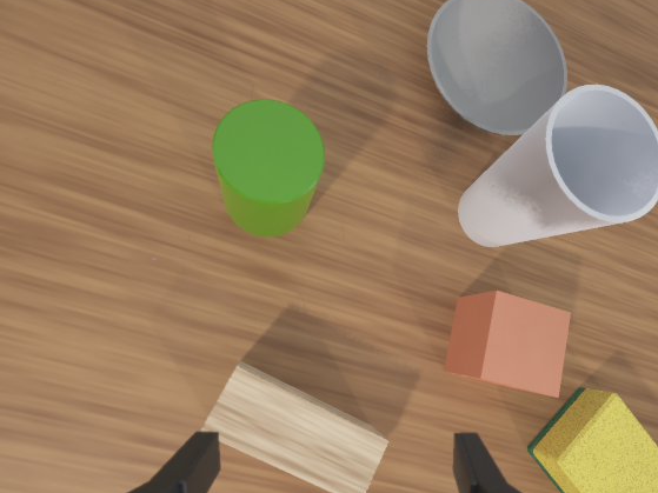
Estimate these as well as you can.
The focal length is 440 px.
- Do you need to move left to be aligned with the block at 509,342? (Y/N)
- N.
- Does the cup at 587,159 appear on the right-hand side relative to the gripper? (Y/N)
- Y.
- Sideways, where's the bowl at 496,61 compared to the fingertips? Tell me briefly.
- About 10.2 centimetres right.
- Is the sponge at 613,473 further left than the gripper is? (Y/N)
- N.
- How far left or right should I steer the arm to line up with point 471,50? Tell me briefly.
- Close to 8.2 centimetres right.
